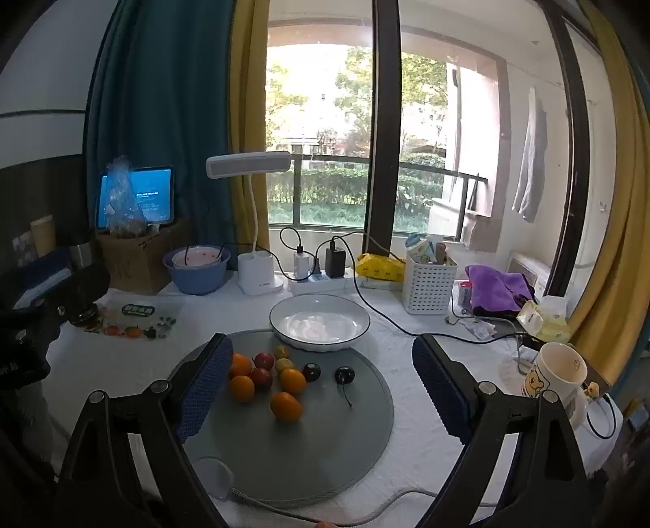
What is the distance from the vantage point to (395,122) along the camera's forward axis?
0.57 m

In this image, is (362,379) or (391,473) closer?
(391,473)

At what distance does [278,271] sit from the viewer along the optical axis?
2.181 feet

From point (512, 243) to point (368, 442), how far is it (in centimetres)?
232.6

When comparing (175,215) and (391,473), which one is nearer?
(391,473)

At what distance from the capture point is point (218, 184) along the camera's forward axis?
0.56m

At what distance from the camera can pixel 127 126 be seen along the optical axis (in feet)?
1.64

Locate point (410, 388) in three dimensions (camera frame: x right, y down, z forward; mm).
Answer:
(128, 175, 311)

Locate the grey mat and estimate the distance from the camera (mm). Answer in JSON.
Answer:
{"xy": [325, 459], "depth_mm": 211}

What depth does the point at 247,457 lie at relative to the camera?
204 millimetres

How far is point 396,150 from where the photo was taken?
0.59 m

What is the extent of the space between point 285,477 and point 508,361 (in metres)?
0.40

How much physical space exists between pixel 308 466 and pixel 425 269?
0.40 meters

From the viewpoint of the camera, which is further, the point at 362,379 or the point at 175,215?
the point at 175,215

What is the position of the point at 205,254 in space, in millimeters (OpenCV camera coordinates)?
(-291, -28, 584)

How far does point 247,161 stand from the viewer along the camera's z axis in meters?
0.40

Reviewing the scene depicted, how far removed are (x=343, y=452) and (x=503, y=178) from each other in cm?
224.6

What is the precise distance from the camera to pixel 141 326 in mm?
386
